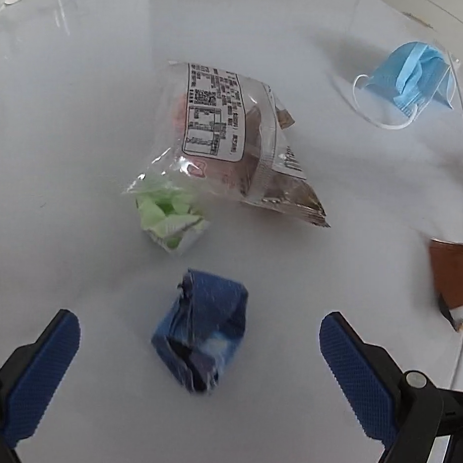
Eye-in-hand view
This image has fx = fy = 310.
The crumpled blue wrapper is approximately 35 millimetres in width.
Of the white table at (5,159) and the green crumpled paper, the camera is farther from the white table.
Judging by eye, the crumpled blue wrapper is 113 millimetres from the camera.
